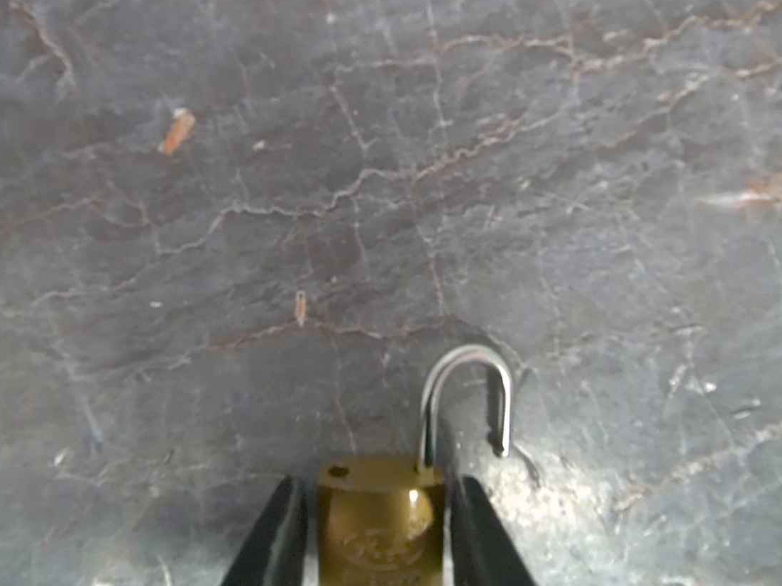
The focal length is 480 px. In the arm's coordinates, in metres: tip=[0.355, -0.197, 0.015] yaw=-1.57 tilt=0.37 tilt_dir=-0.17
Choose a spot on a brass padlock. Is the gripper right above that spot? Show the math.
Brass padlock: at (380, 533)
Going straight down, the gripper lands at: (369, 511)
Offset right in the image ≈ 0.002 m
Offset up in the image ≈ 0.000 m
Image right, in the arm's axes = (cos(yaw), sin(yaw)) = (cos(-1.57), sin(-1.57)) = (0.001, -1.000)
Image up, in the arm's axes = (-sin(yaw), cos(yaw)) = (1.000, 0.001)
Move = offset right × image right + offset up × image up = 0.002 × (0.001, -1.000) + 0.000 × (1.000, 0.001) = (0.000, -0.002) m
Target = tip + move = (0.355, -0.197) + (0.000, -0.002) = (0.355, -0.199) m
Length of the move = √(0.000² + (-0.002)²) = 0.002 m
Lined up (within 0.02 m)? 0.002 < 0.02, so yes
